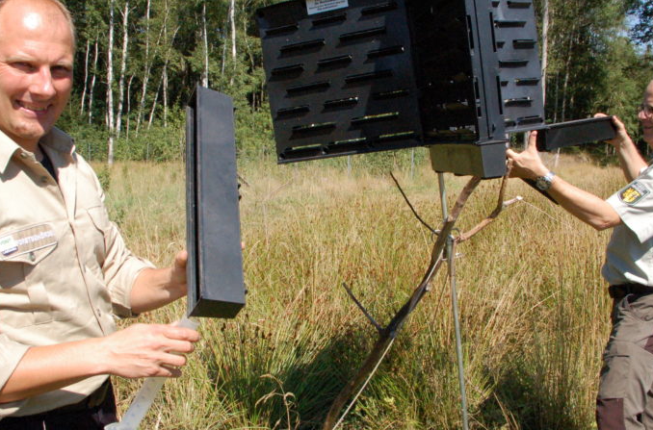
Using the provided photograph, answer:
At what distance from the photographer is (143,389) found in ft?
4.24

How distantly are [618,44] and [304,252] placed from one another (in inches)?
1156

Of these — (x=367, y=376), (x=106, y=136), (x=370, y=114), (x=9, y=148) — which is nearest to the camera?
(x=9, y=148)

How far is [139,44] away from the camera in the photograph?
25495 millimetres

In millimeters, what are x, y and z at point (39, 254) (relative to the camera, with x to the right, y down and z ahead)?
(-673, 93, 1286)

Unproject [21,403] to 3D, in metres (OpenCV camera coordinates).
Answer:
(-0.70, 0.44, 1.27)

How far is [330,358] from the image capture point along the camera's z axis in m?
3.28

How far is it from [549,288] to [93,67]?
27.7 metres

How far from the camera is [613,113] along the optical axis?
2544 cm

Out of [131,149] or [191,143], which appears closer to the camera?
[191,143]

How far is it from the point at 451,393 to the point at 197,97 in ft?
7.53

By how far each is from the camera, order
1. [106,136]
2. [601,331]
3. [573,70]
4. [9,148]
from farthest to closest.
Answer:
[573,70] > [106,136] > [601,331] > [9,148]

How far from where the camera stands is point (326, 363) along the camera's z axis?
3235mm

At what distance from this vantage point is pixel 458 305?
3374mm

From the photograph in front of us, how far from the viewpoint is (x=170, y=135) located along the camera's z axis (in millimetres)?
20357

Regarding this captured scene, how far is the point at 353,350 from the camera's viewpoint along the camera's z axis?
3.26 meters

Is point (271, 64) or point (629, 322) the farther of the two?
point (629, 322)

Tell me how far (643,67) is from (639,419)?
32095 mm

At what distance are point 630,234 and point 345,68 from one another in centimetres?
166

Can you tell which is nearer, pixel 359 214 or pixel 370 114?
pixel 370 114

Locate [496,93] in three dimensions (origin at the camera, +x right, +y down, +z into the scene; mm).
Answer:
(467, -334, 1539)

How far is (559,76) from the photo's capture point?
3009cm

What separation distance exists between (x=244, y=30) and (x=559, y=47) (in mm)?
15923
